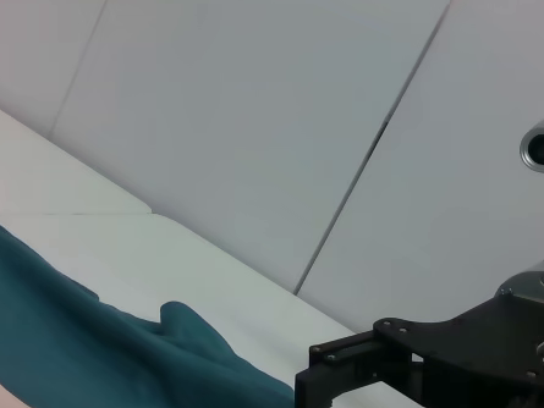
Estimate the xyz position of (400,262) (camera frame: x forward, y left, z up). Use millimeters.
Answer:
(788, -134, -61)

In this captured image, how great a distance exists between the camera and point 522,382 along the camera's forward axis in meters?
0.305

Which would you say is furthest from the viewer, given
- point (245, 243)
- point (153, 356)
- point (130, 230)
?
point (245, 243)

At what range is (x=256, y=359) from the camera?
0.586 meters

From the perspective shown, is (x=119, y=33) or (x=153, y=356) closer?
(x=153, y=356)

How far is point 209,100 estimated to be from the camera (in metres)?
0.858

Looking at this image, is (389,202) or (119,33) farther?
(119,33)

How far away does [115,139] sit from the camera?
902mm

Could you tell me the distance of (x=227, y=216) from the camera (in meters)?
0.852

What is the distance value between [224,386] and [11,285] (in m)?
0.159

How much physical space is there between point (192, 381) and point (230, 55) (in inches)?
19.46

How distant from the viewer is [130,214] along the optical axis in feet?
2.620

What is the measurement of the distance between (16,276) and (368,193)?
41.4 cm

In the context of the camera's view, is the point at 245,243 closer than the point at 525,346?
No

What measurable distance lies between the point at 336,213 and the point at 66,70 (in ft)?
1.271

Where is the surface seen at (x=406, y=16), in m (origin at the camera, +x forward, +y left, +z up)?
(0.784, -0.137, 0.192)

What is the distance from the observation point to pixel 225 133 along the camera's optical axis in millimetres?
851

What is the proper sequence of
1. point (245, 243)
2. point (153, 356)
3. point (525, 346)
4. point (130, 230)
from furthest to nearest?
point (245, 243) > point (130, 230) > point (153, 356) > point (525, 346)

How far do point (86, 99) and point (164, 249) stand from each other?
275 mm

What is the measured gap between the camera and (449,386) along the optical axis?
0.325 m

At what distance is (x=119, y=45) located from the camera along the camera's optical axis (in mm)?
897

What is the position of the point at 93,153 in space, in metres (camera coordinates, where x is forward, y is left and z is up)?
(0.912, 0.220, 0.063)

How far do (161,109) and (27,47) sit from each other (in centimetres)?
21.0
